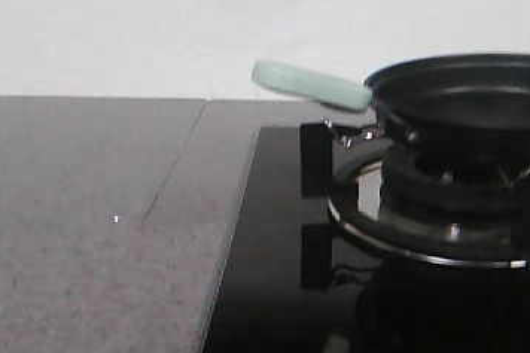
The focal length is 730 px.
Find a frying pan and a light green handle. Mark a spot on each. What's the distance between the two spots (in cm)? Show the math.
Frying pan: pixel (460, 107), depth ~ 49.1 cm
Light green handle: pixel (347, 94), depth ~ 36.4 cm
Offset across the image ~ 8.3 cm
Depth offset = 49.1 - 36.4 = 12.7 cm
Straight-line distance = sqrt(offset across the image**2 + depth offset**2) = sqrt(8.3**2 + 12.7**2) = 15.2 cm
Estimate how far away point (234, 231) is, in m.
0.448
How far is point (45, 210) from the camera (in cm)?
48.3
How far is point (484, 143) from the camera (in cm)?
36.9
